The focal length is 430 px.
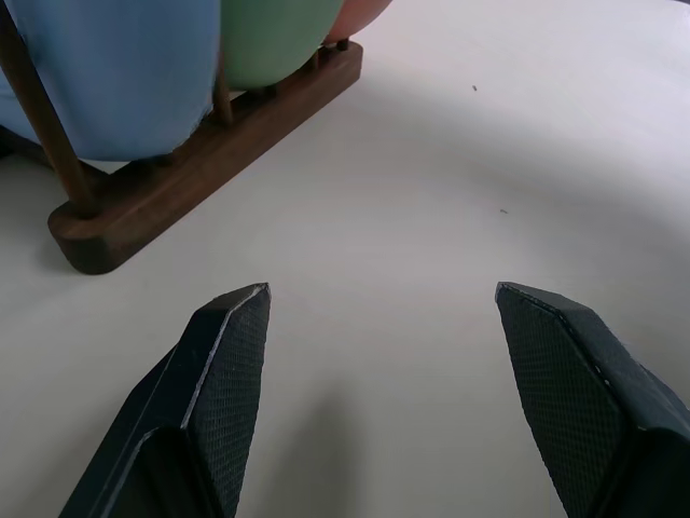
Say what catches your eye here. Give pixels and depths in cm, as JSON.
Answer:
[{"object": "rack", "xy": [206, 163], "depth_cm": 18.6}]

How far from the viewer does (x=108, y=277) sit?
16.2 centimetres

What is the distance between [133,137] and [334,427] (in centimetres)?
11.8

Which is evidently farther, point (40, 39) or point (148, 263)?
point (148, 263)

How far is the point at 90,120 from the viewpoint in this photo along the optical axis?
0.133 m

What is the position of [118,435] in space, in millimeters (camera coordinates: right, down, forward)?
(-32, 24, 58)

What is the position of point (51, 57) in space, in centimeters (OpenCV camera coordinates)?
(-8.0, -5.5, 11.4)

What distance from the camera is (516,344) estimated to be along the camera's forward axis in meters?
0.094

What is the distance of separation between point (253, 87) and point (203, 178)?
0.052 meters

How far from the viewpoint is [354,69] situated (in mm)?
269

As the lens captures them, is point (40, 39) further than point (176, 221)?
No

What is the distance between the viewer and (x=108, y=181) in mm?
165

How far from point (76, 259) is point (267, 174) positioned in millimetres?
93

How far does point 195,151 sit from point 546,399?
0.543 ft

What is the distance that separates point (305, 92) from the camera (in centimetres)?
23.3

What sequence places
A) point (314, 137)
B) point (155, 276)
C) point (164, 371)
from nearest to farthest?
point (164, 371), point (155, 276), point (314, 137)

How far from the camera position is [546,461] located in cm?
7.9

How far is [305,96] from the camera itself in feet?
0.766
